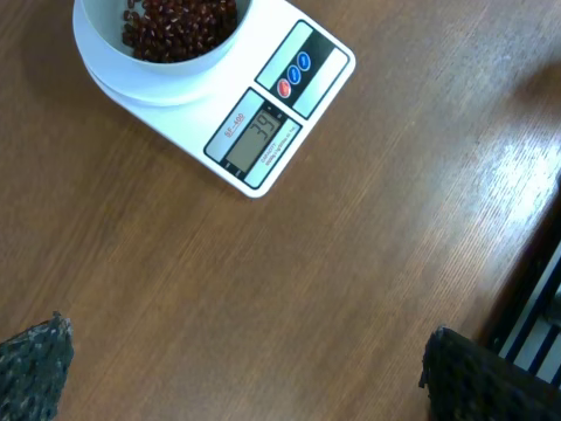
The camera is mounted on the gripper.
Operator: How much more must the gripper move forward for its fingers to be level with the bowl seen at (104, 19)?
(1) 36.3cm
(2) 83.0cm
(3) 24.0cm
(4) 54.9cm
Robot: (3)
Operator: Side of the scale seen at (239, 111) with respect to the end effector: left or right?
(1) right
(2) left
Robot: (2)
Operator: Relative to the gripper, how far over to the left or right is the display seen at (260, 132), in centimeters?
Robot: 0.5cm right
Operator: Do the fingers need to come up or go down in the wrist cam's view to aim at the bowl?
(1) down
(2) up
Robot: (2)
